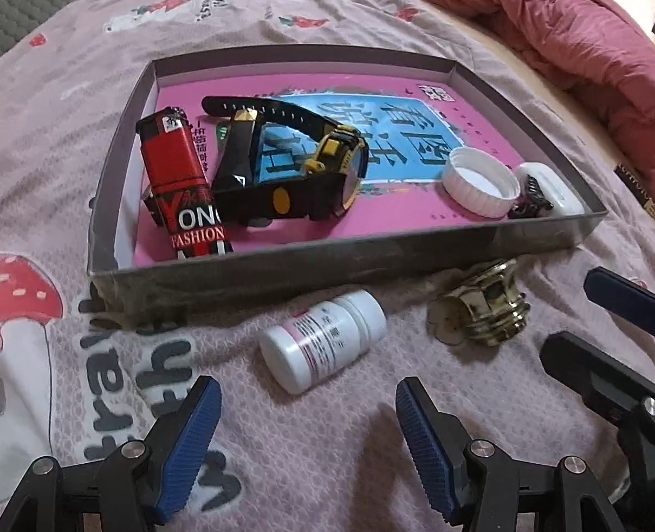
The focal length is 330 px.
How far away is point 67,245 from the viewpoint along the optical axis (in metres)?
0.140

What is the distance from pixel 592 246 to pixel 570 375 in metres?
0.174

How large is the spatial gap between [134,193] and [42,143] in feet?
0.418

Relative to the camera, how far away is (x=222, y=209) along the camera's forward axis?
140 millimetres

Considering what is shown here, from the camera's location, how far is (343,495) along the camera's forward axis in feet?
0.342

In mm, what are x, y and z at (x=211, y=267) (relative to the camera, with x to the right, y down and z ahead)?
(-40, 0, 111)

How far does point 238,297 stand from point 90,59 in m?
0.388

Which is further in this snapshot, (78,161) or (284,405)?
(78,161)

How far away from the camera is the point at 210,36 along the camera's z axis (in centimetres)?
31.2

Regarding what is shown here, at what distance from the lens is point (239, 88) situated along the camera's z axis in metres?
0.243

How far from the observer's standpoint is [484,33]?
64.9 centimetres

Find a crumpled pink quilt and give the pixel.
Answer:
(615, 59)

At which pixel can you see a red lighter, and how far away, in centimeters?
[179, 179], 12.2 centimeters

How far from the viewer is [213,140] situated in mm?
196

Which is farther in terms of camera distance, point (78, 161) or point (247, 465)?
point (78, 161)

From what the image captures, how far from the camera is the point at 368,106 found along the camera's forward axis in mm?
246

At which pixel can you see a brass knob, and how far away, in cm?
(480, 311), 14.5 cm

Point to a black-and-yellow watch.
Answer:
(306,168)

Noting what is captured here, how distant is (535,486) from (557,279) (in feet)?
0.537

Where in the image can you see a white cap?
(480, 184)

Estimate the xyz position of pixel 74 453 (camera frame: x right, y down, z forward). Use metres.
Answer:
(-0.093, 0.067, 0.082)

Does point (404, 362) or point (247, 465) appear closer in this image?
point (247, 465)

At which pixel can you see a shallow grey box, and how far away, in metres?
(317, 271), 0.131 metres
